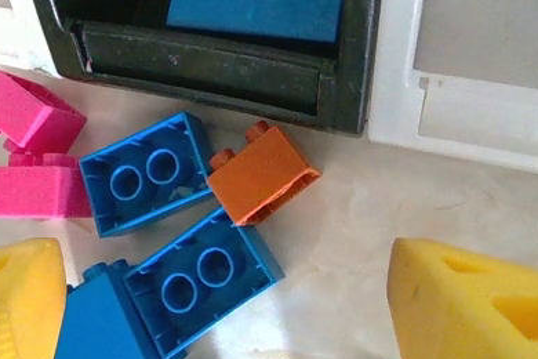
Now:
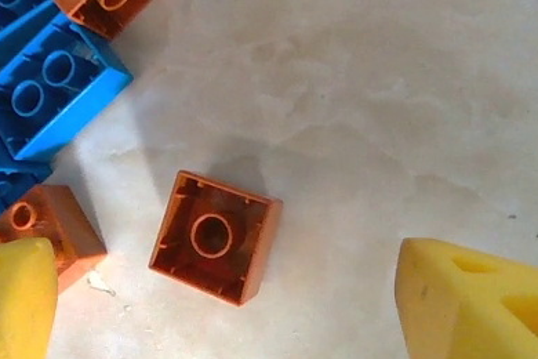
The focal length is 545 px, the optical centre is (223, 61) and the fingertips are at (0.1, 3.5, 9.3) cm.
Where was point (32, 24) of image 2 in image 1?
[186, 210]
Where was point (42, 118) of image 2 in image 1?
[196, 322]
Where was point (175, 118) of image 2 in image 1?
[326, 324]
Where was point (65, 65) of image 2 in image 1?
[223, 266]
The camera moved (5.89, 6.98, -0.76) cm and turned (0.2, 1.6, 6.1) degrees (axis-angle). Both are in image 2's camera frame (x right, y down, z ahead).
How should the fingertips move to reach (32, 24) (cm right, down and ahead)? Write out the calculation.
Same point in image 1: (186, 210)
Lens distortion: small
With the camera's turn undone = (186, 210) rotated by (-0.2, -1.6, -6.1) degrees = (187, 216)
Disparity in y = 216 − 24 = 192 px
Pixels from centre = 216 − 61 = 155 px
Depth = (focal length × move down − pixels from centre × move ahead) / disparity = (545 × 6.98 − 155 × (-0.76)) / 192 = (3804.1 − (-117.8)) / 192 = 3921.9 / 192 = 20.4 cm
Right of the camera = (x − centre x) × depth / focal length = (32 − 223) × 20.4 / 545 = -7.1 cm
Down from the camera = (y − centre y) × depth / focal length = (24 − 61) × 20.4 / 545 = -1.4 cm
From the fingertips = (right, down, depth) − fingertips = (-7.1, -1.4, 20.4) − (0.1, 3.5, 9.3) = (-7.2, -4.9, 11.1) cm
If I closed now, would that point be between the fingertips? no
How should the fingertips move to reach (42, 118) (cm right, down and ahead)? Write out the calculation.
Same point in image 1: (196, 322)
Lens distortion: small
With the camera's turn undone = (196, 322) rotated by (-0.2, -1.6, -6.1) degrees = (209, 327)
Disparity in y = 327 − 118 = 209 px
Pixels from centre = 327 − 61 = 266 px
Depth = (focal length × move down − pixels from centre × move ahead) / disparity = (545 × 6.98 − 266 × (-0.76)) / 209 = (3804.1 − (-202.16)) / 209 = 4006.26 / 209 = 19.2 cm
Right of the camera = (x − centre x) × depth / focal length = (42 − 223) × 19.2 / 545 = -6.4 cm
Down from the camera = (y − centre y) × depth / focal length = (118 − 61) × 19.2 / 545 = 2.0 cm
From the fingertips = (right, down, depth) − fingertips = (-6.4, 2.0, 19.2) − (0.1, 3.5, 9.3) = (-6.5, -1.5, 9.9) cm
If I closed now, would that point be between the fingertips? no
